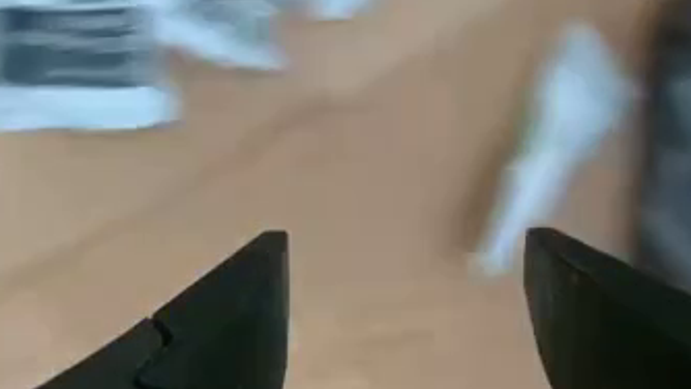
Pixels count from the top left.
Quick check: is the packets near (67,67) to the right of the end effector?
[1] No
[2] Yes
1
The pale strip near (553,150) left of gripper?
[1] Yes
[2] No
2
Up or down: where is the packets near (67,67) in the image relative to the pale strip near (553,150)?
[1] up
[2] down
1
Would the fingertips move past the pale strip near (553,150) with the gripper advancing 20 centimetres?
[1] No
[2] Yes
2
